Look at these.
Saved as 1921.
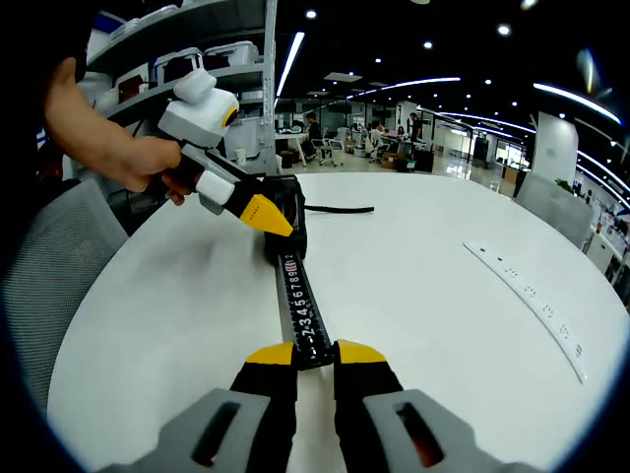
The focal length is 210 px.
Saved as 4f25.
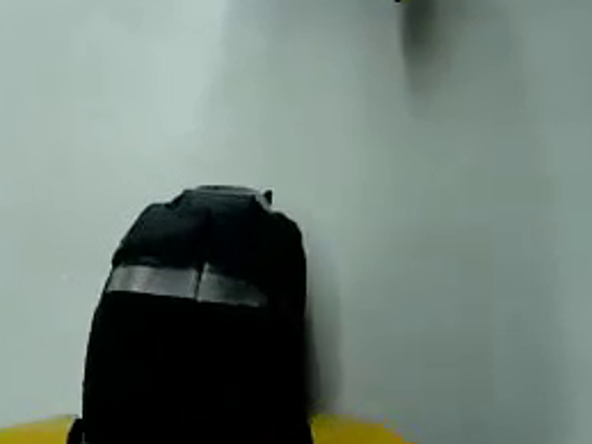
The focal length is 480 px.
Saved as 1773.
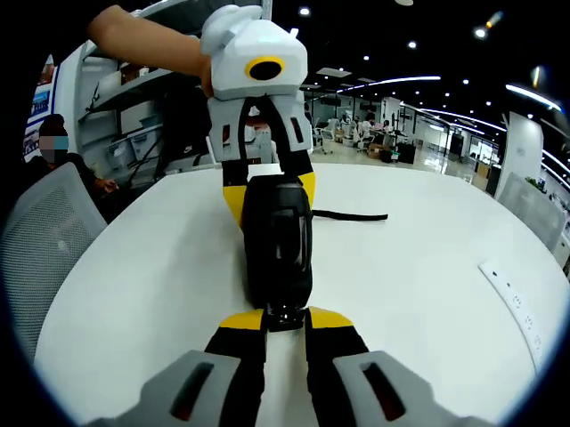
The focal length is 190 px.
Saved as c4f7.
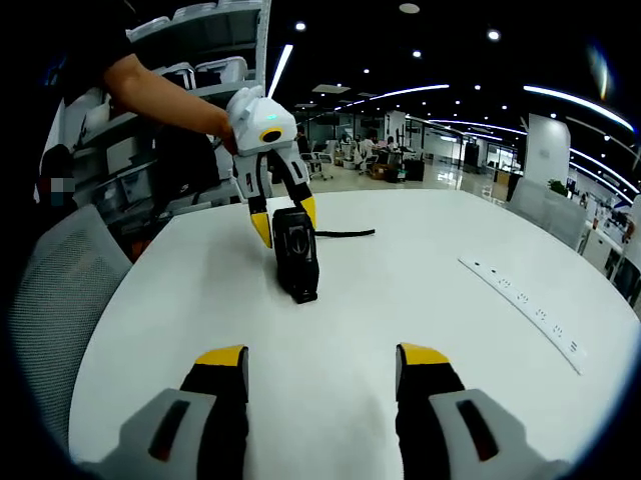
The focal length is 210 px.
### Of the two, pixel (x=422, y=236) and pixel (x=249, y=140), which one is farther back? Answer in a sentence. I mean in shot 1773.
From the camera's viewpoint, the farther of pixel (x=422, y=236) and pixel (x=249, y=140) is pixel (x=249, y=140).

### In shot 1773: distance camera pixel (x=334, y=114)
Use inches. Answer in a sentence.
The camera is separated from pixel (x=334, y=114) by 207.6 in.

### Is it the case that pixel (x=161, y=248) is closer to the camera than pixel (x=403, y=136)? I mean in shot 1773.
Yes

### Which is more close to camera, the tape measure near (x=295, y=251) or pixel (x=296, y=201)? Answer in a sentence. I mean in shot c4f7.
Between the tape measure near (x=295, y=251) and pixel (x=296, y=201), the one that comes first in depth is the tape measure near (x=295, y=251).

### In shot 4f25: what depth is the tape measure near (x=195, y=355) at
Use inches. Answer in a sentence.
From where the picture was taken, the tape measure near (x=195, y=355) is about 3.2 in away.

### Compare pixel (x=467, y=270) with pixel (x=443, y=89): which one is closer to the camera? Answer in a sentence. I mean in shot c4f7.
In the comparison between pixel (x=467, y=270) and pixel (x=443, y=89), the closer to the camera is pixel (x=467, y=270).

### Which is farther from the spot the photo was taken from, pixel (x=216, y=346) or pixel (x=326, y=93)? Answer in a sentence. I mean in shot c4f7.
Between pixel (x=216, y=346) and pixel (x=326, y=93), the object deeper in the scene is pixel (x=326, y=93).

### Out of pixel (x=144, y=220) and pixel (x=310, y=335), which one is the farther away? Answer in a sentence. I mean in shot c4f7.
Between pixel (x=310, y=335) and pixel (x=144, y=220), the one that lies farther from the camera is pixel (x=144, y=220).

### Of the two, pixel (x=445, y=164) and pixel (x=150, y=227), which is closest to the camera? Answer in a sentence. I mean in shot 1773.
Of pixel (x=445, y=164) and pixel (x=150, y=227), the lower depth value goes to pixel (x=150, y=227).

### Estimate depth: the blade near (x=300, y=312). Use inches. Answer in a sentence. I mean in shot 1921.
The blade near (x=300, y=312) has a depth from the camera of 5.6 in.

